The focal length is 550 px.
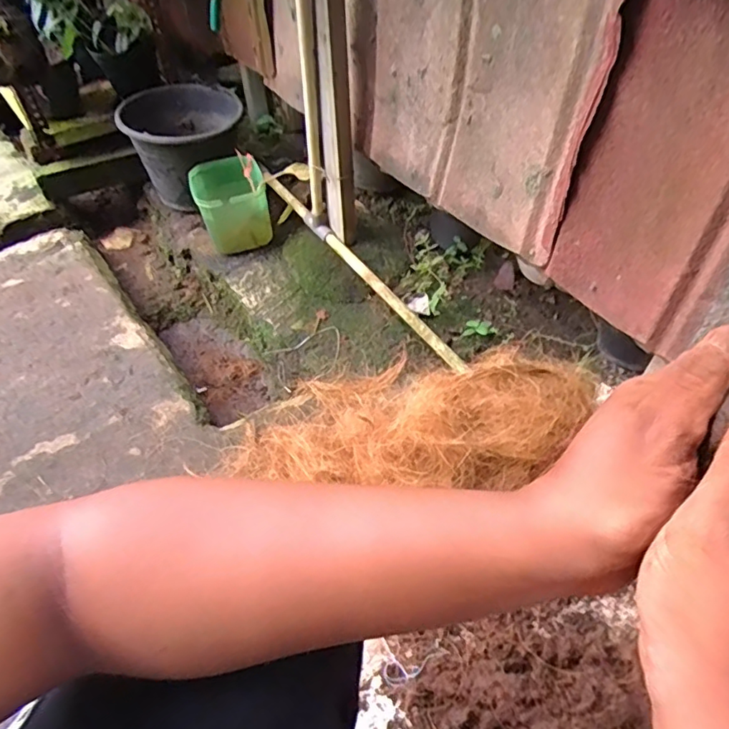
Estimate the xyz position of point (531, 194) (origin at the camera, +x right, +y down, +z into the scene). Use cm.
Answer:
(22.6, -23.0, 74.4)

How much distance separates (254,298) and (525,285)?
0.558 meters

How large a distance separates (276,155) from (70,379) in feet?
2.535

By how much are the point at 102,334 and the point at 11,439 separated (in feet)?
0.810

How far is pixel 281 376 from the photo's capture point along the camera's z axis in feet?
3.490

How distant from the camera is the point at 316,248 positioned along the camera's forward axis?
115.6 centimetres

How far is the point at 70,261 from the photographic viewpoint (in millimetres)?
1258

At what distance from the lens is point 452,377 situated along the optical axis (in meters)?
0.808

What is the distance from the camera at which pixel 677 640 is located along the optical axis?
0.679 ft

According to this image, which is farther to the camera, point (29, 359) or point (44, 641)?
point (29, 359)

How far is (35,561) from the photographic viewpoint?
0.256 metres

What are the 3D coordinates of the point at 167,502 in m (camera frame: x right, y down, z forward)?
(-0.100, 0.070, 0.280)

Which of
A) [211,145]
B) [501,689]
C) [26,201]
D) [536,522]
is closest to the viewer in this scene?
[536,522]

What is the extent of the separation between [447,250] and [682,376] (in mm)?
916

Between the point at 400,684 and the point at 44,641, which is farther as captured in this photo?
the point at 400,684

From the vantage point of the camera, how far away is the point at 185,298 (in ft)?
4.330

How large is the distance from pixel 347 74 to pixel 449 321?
0.468 m

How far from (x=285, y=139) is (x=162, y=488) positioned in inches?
51.68

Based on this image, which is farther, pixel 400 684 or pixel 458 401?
pixel 458 401

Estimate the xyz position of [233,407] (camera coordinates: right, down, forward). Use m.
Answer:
(-0.272, 0.090, 1.147)

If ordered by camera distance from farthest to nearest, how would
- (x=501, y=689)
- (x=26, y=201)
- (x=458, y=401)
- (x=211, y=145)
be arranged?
(x=26, y=201) → (x=211, y=145) → (x=458, y=401) → (x=501, y=689)

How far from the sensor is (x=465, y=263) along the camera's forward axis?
113.4 cm

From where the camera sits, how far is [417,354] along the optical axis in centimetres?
102.1
